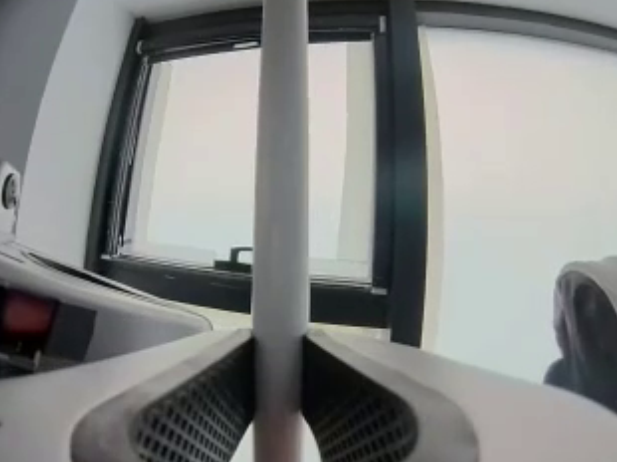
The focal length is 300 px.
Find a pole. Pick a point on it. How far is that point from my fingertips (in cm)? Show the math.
Where the fingertips would meet: at (265, 331), depth ≈ 10.7 cm
Pole: at (279, 255), depth ≈ 9.8 cm
Ahead = object depth − fingertip depth = 9.8 − 10.7 = -0.9 cm
Right of the fingertips ≈ 0.5 cm
Down from the fingertips ≈ -3.1 cm
Straight-line distance = √(ahead² + right² + down²) = √((-0.9)² + 0.5² + (-3.1)²) = 3.3 cm
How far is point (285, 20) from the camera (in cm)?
10.4
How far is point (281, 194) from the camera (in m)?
0.10
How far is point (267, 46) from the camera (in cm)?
10.5
